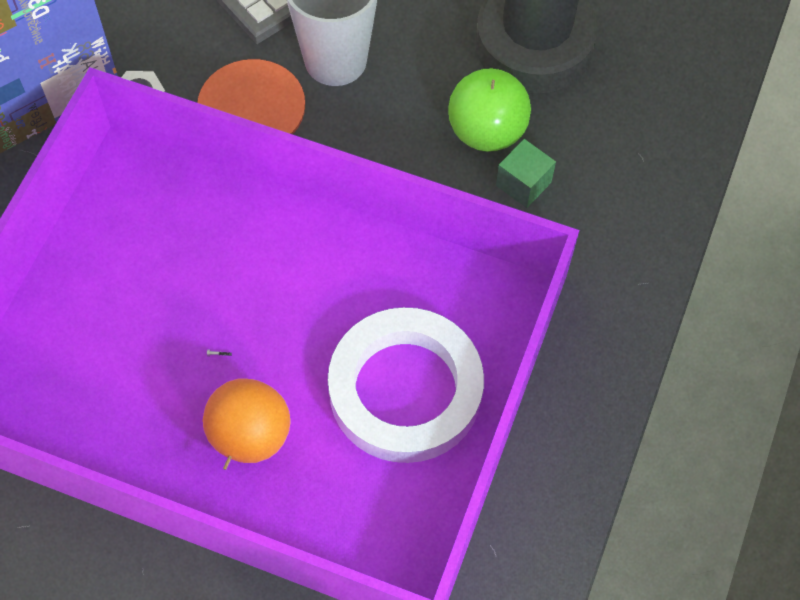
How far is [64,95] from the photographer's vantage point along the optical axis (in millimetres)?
1065

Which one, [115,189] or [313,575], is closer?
[313,575]

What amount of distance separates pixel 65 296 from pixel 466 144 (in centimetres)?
34.5

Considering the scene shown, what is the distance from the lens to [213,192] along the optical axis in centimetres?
105.9

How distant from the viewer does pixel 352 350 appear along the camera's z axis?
3.196 ft

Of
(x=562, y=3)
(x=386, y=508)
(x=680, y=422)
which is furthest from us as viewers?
(x=680, y=422)

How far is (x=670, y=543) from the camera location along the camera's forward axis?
1682 millimetres

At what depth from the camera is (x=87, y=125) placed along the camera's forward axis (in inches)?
40.97

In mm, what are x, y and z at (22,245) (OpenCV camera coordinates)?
(-288, -42, 1000)

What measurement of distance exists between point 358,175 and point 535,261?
5.99 inches

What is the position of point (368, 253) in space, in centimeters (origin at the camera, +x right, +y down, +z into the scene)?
(-2.5, -3.7, 103.7)

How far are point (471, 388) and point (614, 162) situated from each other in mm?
246

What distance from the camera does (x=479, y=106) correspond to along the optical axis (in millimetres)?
1033

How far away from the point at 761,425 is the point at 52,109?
1.076 metres

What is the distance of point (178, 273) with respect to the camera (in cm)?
102.7

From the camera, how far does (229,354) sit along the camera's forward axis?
0.994 meters

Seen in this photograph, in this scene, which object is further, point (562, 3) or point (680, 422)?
point (680, 422)
